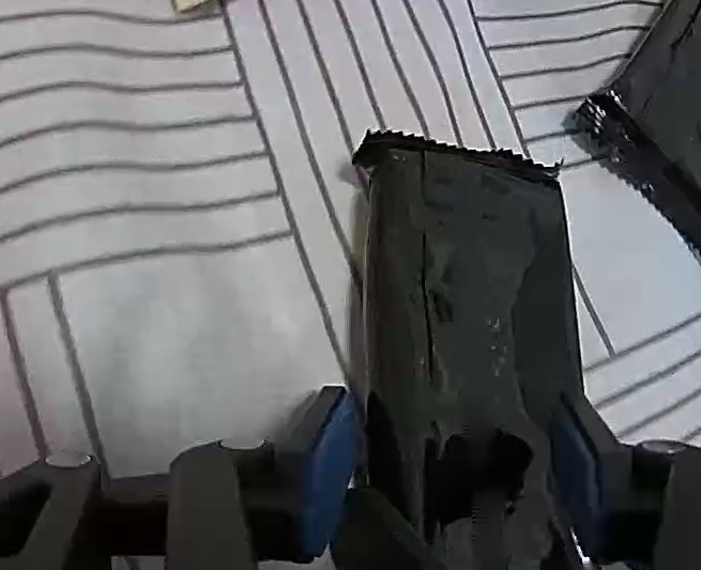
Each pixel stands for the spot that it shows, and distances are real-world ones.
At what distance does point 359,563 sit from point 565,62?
0.534 feet

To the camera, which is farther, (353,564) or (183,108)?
(183,108)

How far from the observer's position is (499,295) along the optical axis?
167 mm

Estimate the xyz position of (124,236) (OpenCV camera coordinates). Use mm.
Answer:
(-48, -10, 164)

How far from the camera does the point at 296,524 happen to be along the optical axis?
0.101 m

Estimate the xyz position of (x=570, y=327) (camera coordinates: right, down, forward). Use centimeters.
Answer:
(4.8, 1.0, 17.1)

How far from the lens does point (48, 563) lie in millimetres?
76

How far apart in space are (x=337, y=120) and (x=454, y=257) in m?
0.052

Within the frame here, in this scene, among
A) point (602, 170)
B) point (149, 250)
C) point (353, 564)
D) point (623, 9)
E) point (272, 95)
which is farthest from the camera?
point (623, 9)

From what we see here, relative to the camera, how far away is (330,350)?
174 mm

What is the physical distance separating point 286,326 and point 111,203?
0.151ft

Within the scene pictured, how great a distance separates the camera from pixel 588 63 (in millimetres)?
235

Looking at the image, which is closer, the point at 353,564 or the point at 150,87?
the point at 353,564

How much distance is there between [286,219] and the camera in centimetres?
18.1

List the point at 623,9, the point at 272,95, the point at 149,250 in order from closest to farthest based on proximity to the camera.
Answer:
the point at 149,250
the point at 272,95
the point at 623,9

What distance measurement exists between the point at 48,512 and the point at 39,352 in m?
0.070

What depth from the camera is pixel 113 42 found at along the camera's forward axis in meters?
0.178

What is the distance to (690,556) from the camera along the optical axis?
7.2 cm

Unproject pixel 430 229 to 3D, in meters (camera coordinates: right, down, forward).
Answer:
(0.017, -0.012, 0.169)

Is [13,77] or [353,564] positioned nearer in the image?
[353,564]

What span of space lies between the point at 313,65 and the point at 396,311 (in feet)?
0.245

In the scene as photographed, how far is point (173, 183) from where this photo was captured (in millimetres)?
172

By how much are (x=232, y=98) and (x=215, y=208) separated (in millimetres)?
30
